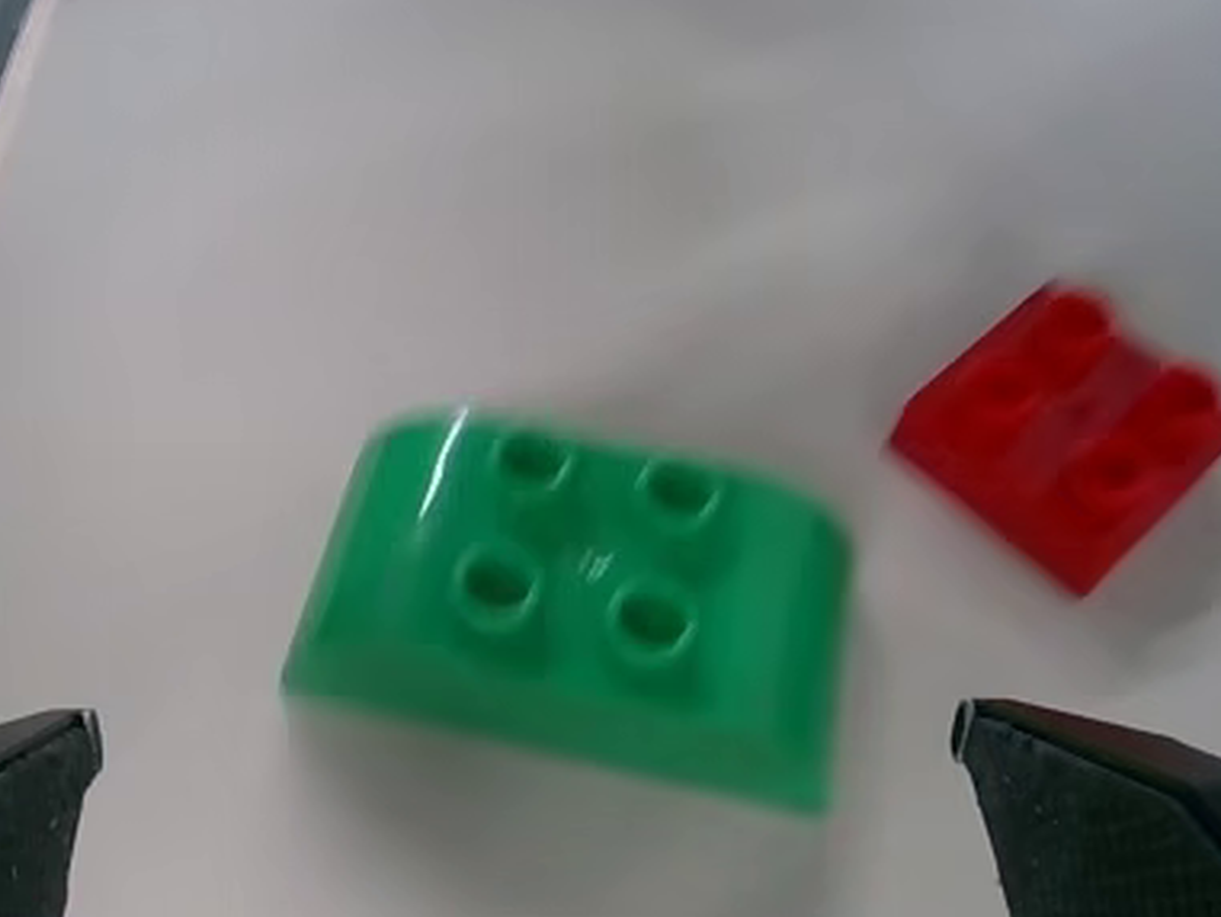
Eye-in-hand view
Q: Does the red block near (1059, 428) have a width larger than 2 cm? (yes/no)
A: yes
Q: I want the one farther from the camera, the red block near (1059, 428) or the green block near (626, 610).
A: the red block
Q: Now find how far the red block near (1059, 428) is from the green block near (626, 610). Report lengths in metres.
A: 0.068 m
